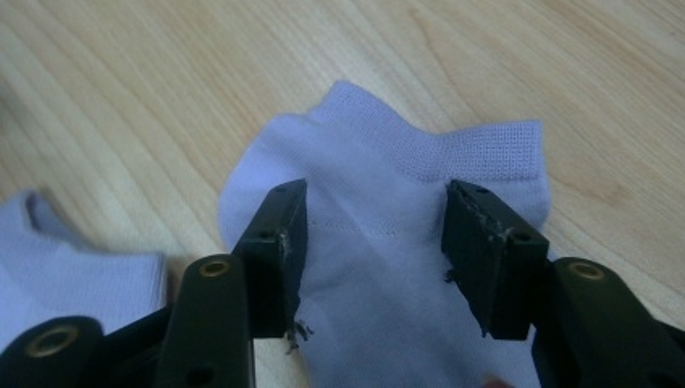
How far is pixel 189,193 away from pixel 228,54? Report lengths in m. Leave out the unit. 0.05
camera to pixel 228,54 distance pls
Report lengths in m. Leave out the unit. 0.13
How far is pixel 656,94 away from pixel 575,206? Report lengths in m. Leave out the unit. 0.05
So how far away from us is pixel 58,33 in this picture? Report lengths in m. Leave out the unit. 0.13
